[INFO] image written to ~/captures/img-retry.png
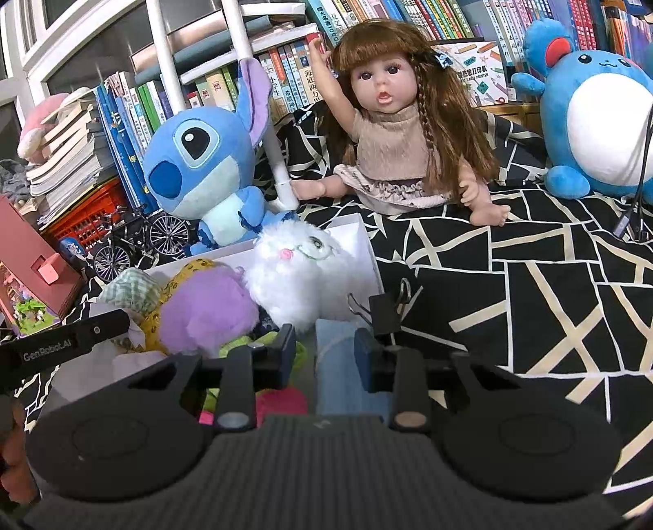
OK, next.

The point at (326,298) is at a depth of 19.8 cm.
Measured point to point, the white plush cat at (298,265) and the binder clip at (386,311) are 6.1 cm apart.
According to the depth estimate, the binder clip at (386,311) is 17.5 cm from the camera.
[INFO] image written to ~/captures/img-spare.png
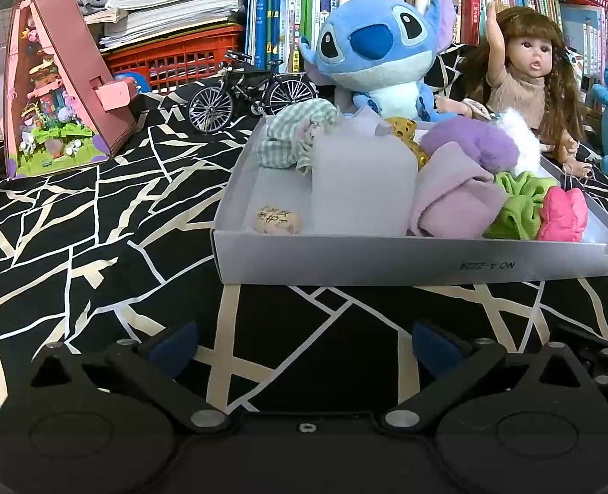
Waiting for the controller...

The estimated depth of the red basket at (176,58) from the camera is 39.5 cm.
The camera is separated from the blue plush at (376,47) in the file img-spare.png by 30.7 cm.
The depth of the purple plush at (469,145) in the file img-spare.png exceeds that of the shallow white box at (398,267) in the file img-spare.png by 5.1 cm.
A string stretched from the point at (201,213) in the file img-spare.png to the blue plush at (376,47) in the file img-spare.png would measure 25.5 cm.
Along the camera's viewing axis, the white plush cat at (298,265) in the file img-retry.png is 19.2 cm out.
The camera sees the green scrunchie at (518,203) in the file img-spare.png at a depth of 18.0 cm.
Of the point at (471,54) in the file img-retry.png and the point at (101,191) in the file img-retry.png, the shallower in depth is the point at (471,54) in the file img-retry.png.
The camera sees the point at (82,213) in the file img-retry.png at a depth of 39.6 cm.
